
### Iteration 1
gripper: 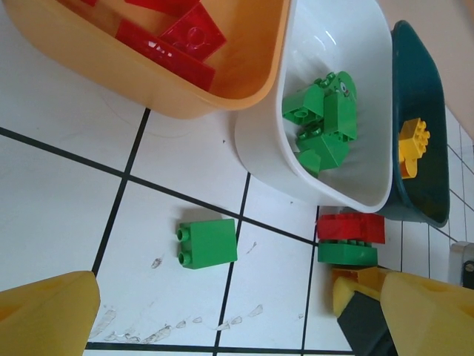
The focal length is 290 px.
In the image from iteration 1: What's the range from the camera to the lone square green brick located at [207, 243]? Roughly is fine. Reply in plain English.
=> The distance from the camera to the lone square green brick located at [207, 243] is 20 cm.
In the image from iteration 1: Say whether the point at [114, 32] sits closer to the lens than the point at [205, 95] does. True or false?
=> False

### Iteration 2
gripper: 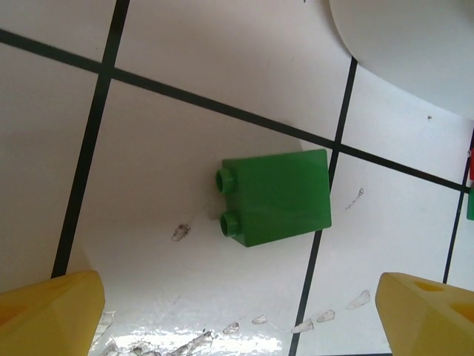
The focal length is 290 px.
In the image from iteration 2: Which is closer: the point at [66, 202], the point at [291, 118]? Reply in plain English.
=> Of the point at [66, 202] and the point at [291, 118], the shallower in depth is the point at [66, 202].
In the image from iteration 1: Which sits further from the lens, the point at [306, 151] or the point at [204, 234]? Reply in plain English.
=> Between the point at [306, 151] and the point at [204, 234], the one that lies farther from the camera is the point at [306, 151].
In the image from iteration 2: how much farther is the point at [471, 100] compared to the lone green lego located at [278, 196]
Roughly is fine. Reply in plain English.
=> The point at [471, 100] is more remote from the camera than the lone green lego located at [278, 196] by 2 cm.
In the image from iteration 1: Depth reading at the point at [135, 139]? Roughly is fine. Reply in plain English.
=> The distance from the camera to the point at [135, 139] is 20 cm.
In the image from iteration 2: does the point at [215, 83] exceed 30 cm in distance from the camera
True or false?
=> False
